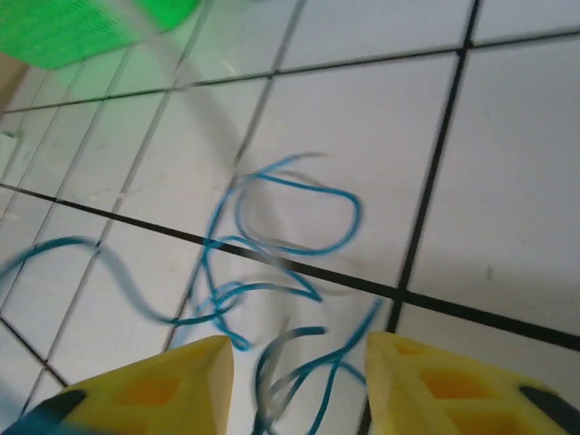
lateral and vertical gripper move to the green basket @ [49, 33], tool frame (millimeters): left: 226, up: 81
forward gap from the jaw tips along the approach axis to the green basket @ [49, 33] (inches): 11.9
